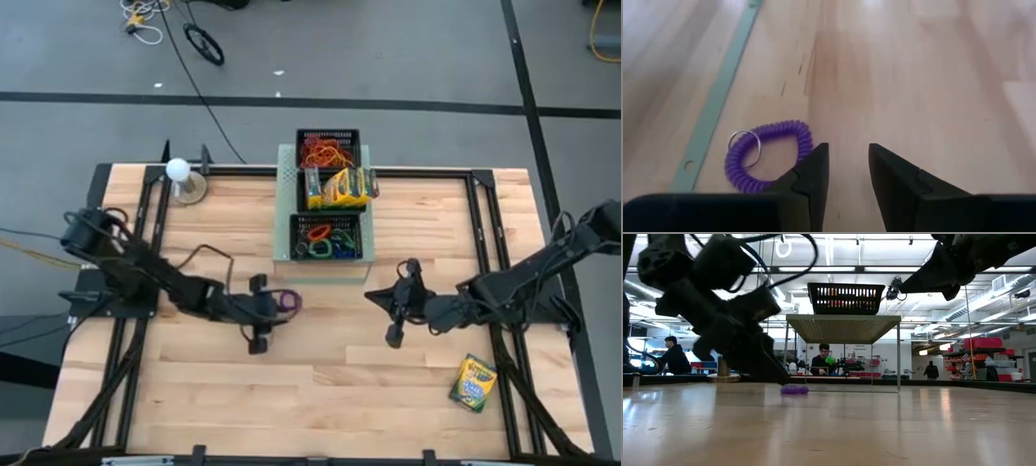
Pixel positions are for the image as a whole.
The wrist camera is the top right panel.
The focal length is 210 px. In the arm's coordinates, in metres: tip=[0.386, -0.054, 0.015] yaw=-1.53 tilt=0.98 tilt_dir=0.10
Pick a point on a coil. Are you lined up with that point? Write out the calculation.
Coil: at (761, 158)
Going straight down, the gripper lands at: (850, 167)
Error right in the picture ≈ -0.055 m
Error up in the picture ≈ 0.007 m
Picture right, in the arm's axes = (cos(yaw), sin(yaw)) = (cos(-1.53), sin(-1.53)) = (0.041, -0.999)
Picture up, in the arm's axes = (-sin(yaw), cos(yaw)) = (0.999, 0.041)
Move = error right * picture right + error up * picture up = -0.055 * (0.041, -0.999) + 0.007 * (0.999, 0.041) = (0.005, 0.055) m
Target = tip + move = (0.386, -0.054) + (0.005, 0.055) = (0.391, 0.001) m
Distance to move = sqrt(0.005^2 + 0.055^2) = 0.055 m
Lined up (within 0.02 m)? 0.055 >= 0.02, so no
